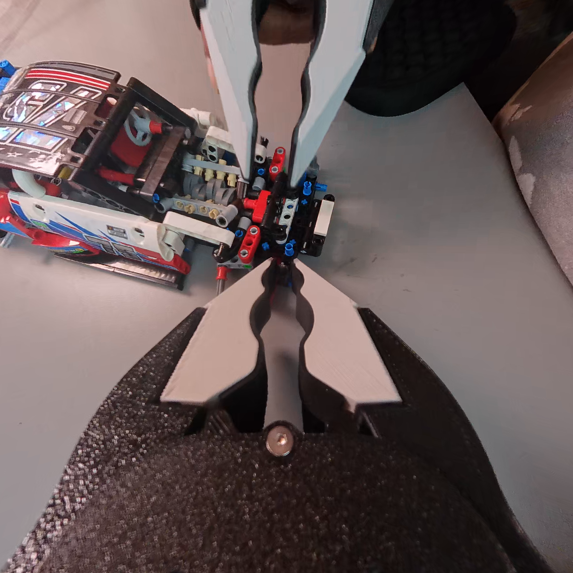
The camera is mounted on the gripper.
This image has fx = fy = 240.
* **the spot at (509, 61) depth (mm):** 225
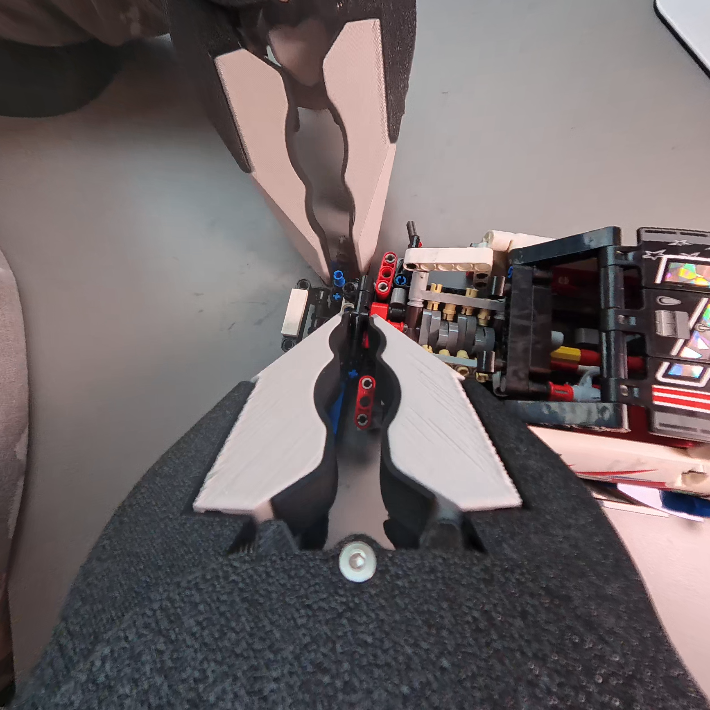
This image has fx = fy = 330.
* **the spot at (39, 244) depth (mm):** 210
